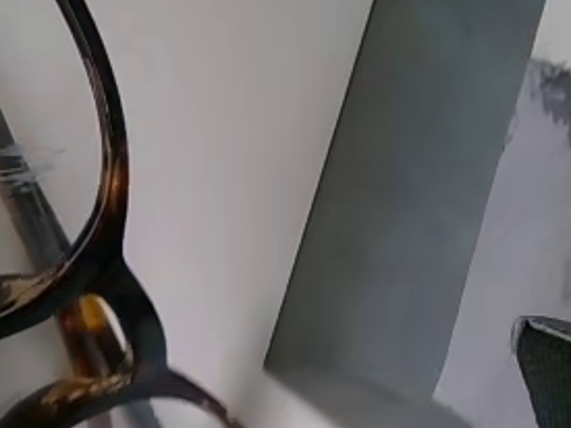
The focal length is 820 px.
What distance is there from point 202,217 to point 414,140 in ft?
0.177

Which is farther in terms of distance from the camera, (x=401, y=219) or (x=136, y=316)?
(x=401, y=219)

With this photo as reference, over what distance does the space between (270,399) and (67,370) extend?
0.060 m

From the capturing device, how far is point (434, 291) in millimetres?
162

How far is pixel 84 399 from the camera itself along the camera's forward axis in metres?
0.114

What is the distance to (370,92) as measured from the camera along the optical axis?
0.188m

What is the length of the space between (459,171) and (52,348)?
9.6 cm

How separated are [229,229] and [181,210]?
0.62 inches

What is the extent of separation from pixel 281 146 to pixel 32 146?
69mm

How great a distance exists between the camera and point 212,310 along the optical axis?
14.6 centimetres

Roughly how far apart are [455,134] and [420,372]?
0.166ft

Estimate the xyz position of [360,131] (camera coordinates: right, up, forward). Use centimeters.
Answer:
(1.5, 1.7, 18.2)

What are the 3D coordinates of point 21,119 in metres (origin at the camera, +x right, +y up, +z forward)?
(-0.034, 0.013, 0.106)

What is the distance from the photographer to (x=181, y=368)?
137 mm

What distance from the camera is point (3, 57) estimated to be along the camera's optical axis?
0.104 metres

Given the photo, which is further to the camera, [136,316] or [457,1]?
[457,1]

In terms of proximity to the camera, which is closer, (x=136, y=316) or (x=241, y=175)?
(x=136, y=316)

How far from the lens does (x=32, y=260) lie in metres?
0.103

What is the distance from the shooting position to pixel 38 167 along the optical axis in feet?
0.352

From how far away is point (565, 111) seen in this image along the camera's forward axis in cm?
28.2

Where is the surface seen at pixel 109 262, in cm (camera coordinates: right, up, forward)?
(-2.3, -0.6, 10.6)
